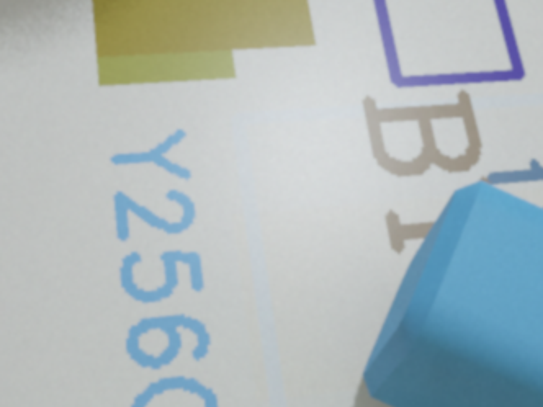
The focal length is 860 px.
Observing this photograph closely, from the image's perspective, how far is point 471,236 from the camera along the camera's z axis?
11.4cm

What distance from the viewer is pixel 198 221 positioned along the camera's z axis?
154mm

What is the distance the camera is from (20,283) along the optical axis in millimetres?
147

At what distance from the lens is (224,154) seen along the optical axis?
160 mm

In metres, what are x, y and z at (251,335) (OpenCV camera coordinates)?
(-0.003, 0.023, 0.146)

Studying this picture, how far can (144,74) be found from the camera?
16.6cm

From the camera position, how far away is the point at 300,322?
14.8 centimetres

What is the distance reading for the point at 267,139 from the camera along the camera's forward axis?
0.16 metres

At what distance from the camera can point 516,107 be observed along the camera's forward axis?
17.0 cm

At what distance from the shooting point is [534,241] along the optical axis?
0.12 meters
